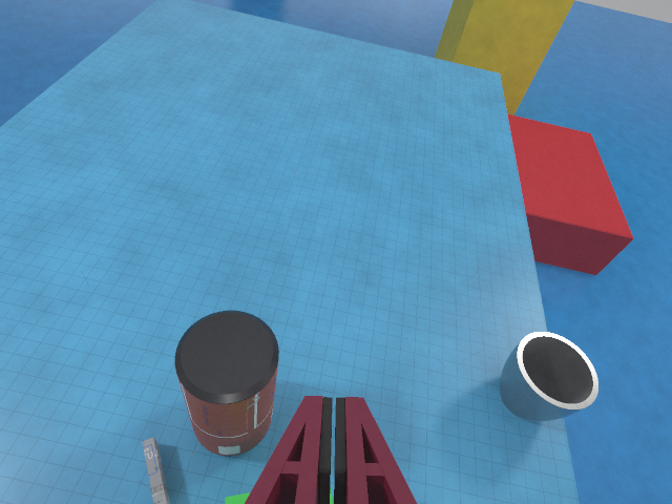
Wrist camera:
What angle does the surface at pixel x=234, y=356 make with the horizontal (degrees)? 0
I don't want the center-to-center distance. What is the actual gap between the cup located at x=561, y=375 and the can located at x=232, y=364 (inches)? 8.2
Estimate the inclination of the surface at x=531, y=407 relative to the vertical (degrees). 7
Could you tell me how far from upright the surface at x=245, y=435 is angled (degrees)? 0
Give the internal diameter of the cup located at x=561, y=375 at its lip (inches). 2.5
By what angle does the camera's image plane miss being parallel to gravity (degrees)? 49
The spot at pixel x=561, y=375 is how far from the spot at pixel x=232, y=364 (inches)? 12.4
